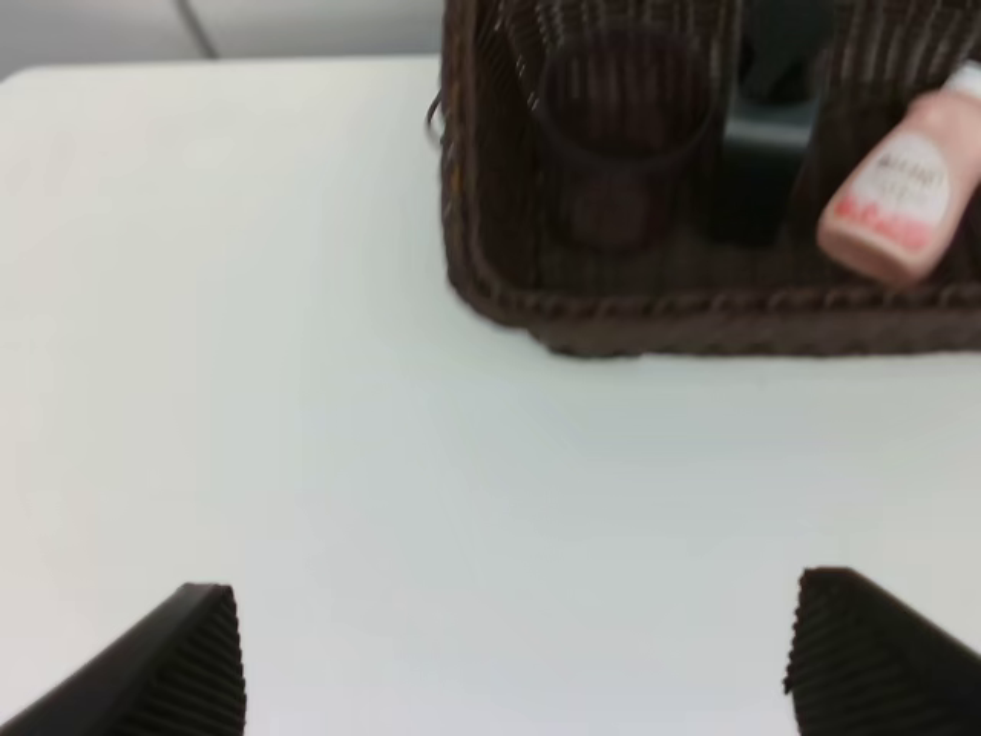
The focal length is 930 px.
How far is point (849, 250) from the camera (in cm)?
43.1
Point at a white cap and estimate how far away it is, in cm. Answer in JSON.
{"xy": [966, 80], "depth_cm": 46.0}
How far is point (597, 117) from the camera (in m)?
0.498
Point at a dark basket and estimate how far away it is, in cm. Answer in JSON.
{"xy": [721, 302], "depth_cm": 36.2}
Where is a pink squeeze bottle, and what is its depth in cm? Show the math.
Location: (886, 226)
Edge pixels: (881, 141), (965, 208)
Apparent size = √((965 − 881)² + (208 − 141)²) = 107 px
True size ≈ 5.0 cm
Depth = focal length × true size / apparent size = 930 × 5.0 / 107 = 43.5 cm
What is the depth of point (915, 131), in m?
0.445
